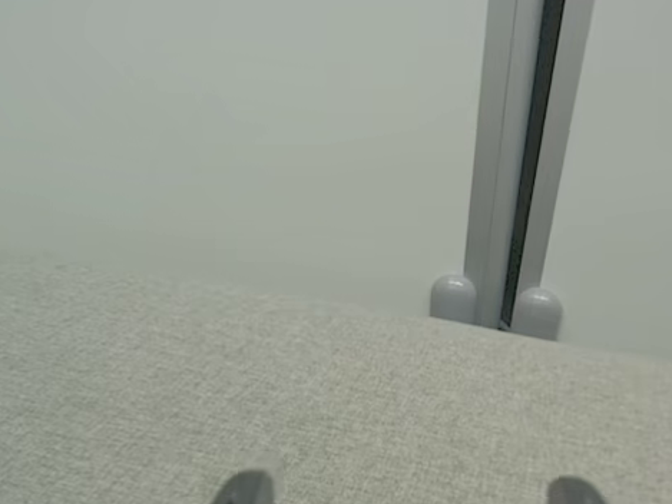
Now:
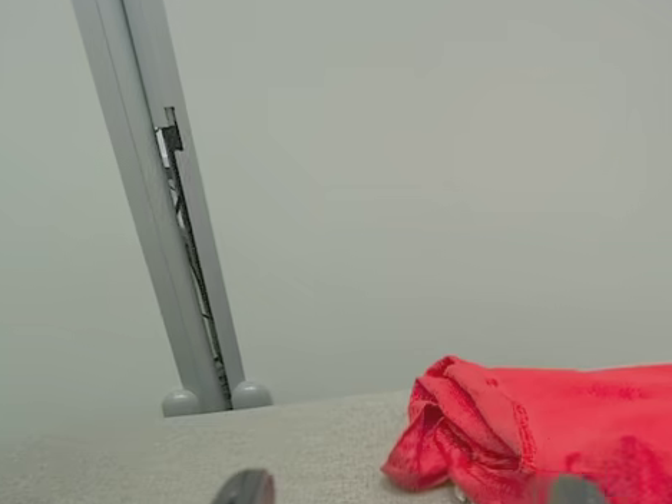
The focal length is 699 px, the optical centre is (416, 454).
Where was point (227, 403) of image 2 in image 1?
[506, 311]
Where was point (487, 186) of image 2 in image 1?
out of view
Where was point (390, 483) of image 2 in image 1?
out of view
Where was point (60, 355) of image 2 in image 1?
[339, 194]
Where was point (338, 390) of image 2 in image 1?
[647, 330]
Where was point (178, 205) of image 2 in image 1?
[544, 36]
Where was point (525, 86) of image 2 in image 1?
out of view
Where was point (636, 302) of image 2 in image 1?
out of view
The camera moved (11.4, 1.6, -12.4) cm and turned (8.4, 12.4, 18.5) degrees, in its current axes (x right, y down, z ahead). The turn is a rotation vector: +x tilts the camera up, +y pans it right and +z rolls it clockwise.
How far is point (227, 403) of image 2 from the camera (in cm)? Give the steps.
Match in image 1: (506, 311)
Lens distortion: small
With the camera's turn undone = (506, 311) rotated by (-8.4, -12.4, -18.5) degrees = (323, 417)
Disparity in x = 323 − 227 = 96 px
Pixels from centre = 323 − 416 = -93 px
Depth = (focal length × move right − pixels from centre × move ahead) ÷ disparity = (699 × 11.4 − (-93) × (-12.4)) ÷ 96 = (7968.6 − 1153.2) ÷ 96 = 6815.4 ÷ 96 = 71.0 cm
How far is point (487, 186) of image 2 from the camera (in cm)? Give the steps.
Match in image 1: out of view, so can't triangulate
Depth ≈ 62.2 cm
